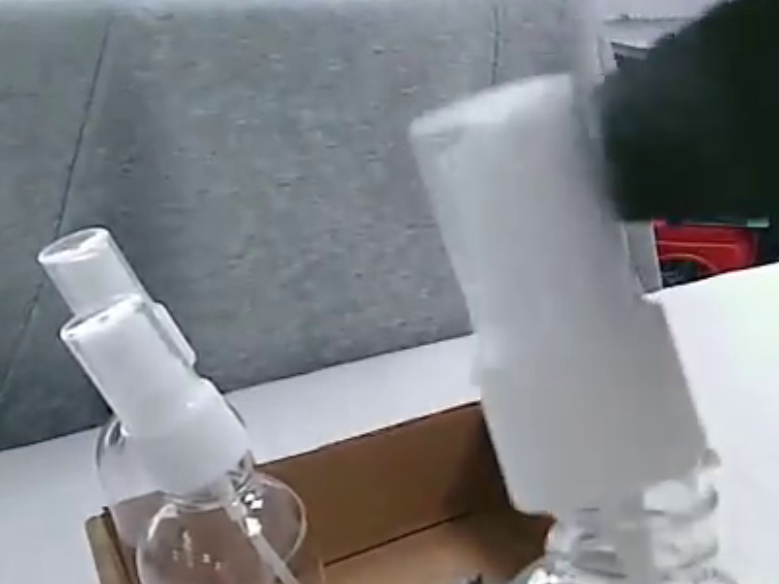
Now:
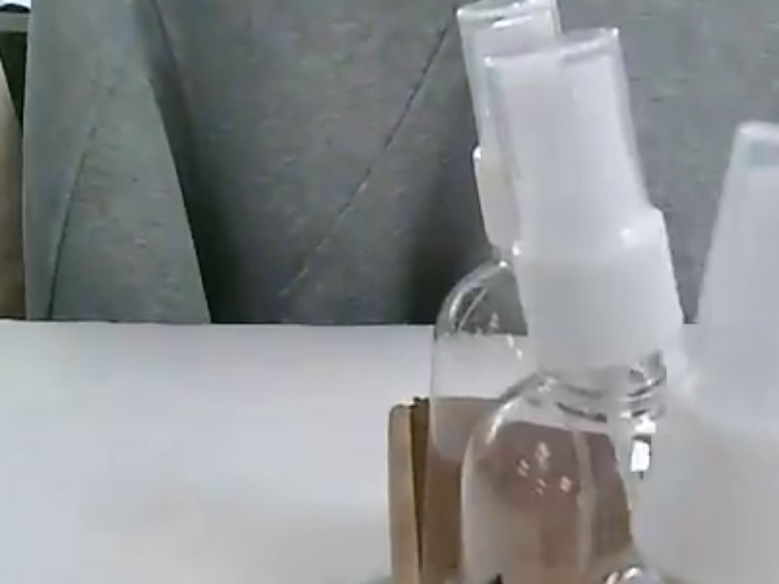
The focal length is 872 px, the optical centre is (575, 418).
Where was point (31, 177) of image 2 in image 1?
out of view
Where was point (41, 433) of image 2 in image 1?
out of view
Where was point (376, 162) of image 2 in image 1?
[42, 287]
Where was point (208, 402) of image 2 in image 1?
out of view
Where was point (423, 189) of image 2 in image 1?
hidden
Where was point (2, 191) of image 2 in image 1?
out of view
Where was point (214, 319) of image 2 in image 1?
out of view
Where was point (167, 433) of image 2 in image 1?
out of view
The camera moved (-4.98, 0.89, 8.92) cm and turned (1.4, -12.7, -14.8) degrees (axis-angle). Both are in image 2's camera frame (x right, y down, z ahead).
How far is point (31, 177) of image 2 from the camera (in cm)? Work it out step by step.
In image 1: out of view, so can't triangulate
Depth by eye ≈ 38.7 cm
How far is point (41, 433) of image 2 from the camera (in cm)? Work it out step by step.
In image 1: out of view, so can't triangulate
Depth by eye ≈ 30.3 cm
